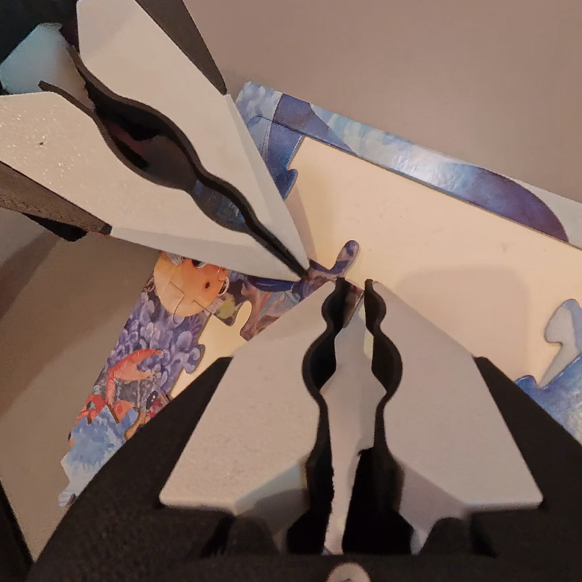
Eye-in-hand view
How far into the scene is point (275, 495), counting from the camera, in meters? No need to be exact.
0.06 m
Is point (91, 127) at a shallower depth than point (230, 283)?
yep
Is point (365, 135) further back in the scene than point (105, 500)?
yep
